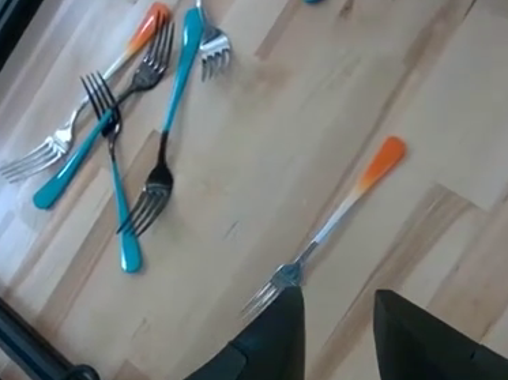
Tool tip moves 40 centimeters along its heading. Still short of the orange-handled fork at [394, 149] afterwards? No.
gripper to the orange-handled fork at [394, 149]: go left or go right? Right.
